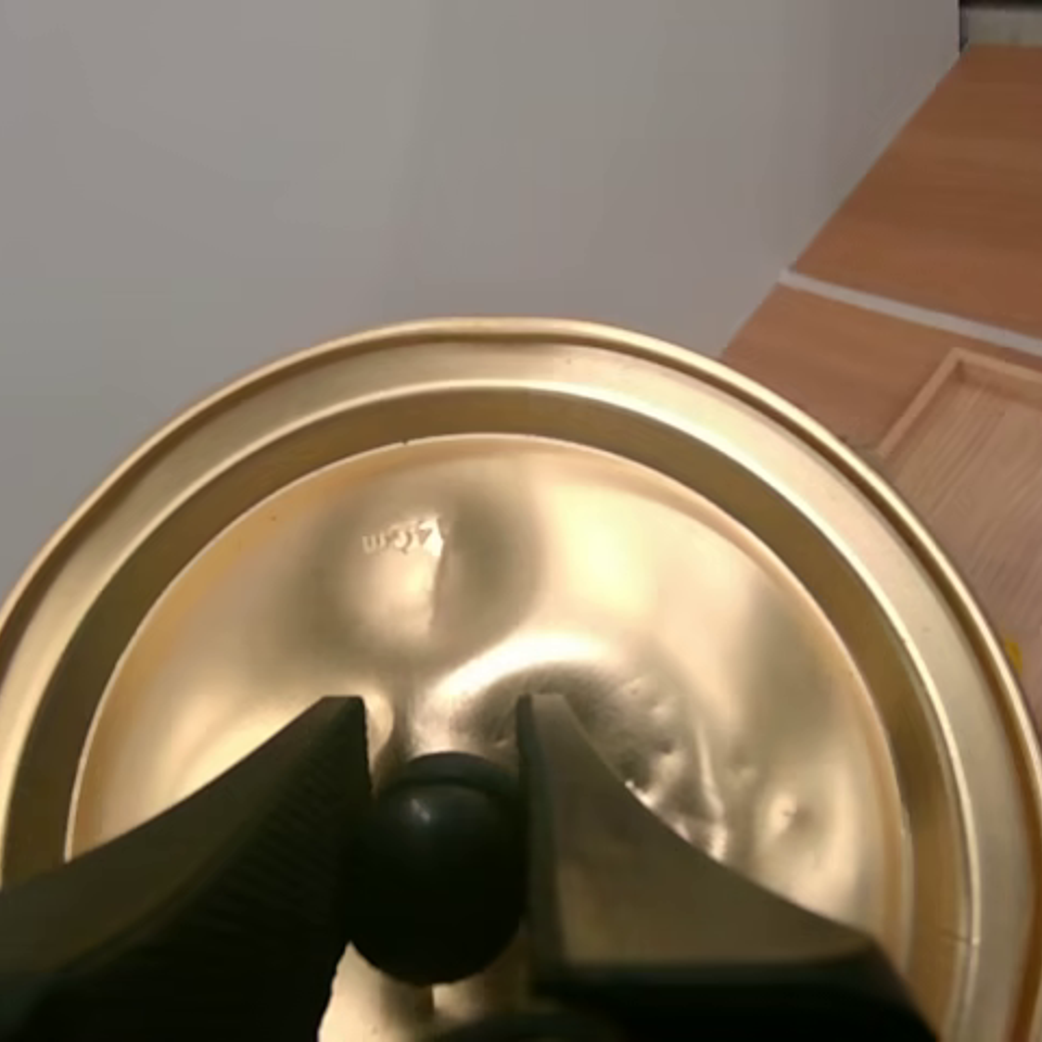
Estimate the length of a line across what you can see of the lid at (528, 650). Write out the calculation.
Real size ≈ 15.4 cm
Edges: (17, 589), (1024, 711)
Size in pixels = √((1024 - 17)² + (711 - 589)²) = 1014 px
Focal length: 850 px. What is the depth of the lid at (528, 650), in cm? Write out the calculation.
Distance = focal length · real size / size in pixels = 850 · 15.4 / 1014 = 12.9 cm
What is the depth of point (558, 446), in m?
0.143
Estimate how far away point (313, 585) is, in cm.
14.2
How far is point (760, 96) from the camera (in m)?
0.527
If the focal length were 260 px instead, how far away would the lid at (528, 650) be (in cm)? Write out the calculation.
Distance = focal length · real size / size in pixels = 260 · 15.4 / 1014 = 3.9 cm
